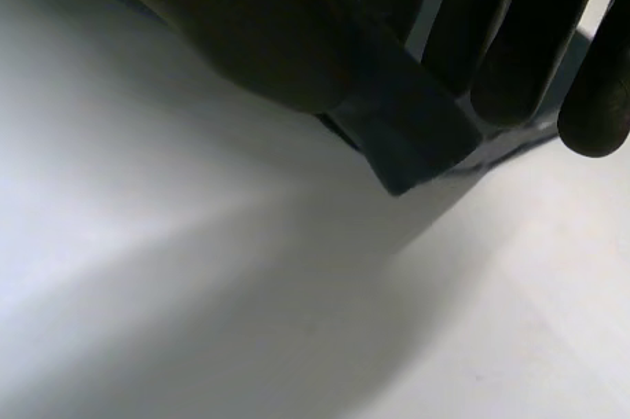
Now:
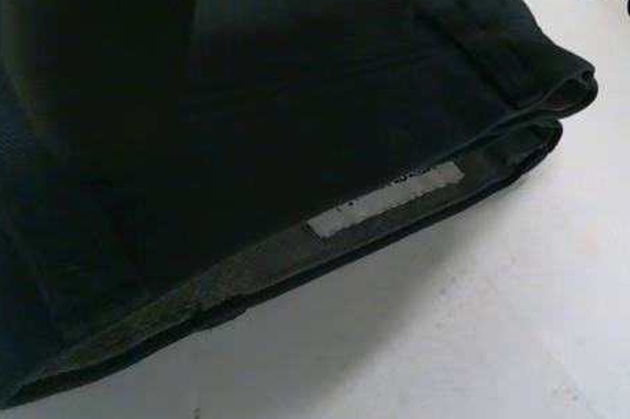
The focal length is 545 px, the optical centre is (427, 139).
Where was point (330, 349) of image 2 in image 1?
[383, 295]
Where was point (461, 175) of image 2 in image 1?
moved
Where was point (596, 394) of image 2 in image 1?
[562, 329]
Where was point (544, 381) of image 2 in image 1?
[524, 318]
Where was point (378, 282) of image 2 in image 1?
[411, 254]
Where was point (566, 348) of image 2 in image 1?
[541, 298]
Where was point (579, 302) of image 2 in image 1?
[553, 268]
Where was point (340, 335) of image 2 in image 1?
[388, 287]
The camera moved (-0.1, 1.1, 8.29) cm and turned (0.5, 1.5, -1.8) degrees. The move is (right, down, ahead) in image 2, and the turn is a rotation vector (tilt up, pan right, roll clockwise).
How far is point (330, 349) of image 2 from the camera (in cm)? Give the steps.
Match in image 1: (383, 295)
Lens distortion: small
Corrected for the turn = (383, 295) rotated by (-0.5, -1.5, 1.8) degrees = (363, 299)
Disparity in y = 299 − 349 = -50 px
Pixels from centre = 299 − 139 = 160 px
Depth = (focal length × move down − pixels from centre × move ahead) / disparity = (545 × 1.1 − 160 × 8.29) / (-50) = (599.5 − 1326.4) / (-50) = -726.9 / (-50) = 14.5 cm
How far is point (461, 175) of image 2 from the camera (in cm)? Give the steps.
Match in image 1: it moved, so can't triangulate
Estimated depth ≈ 20.4 cm
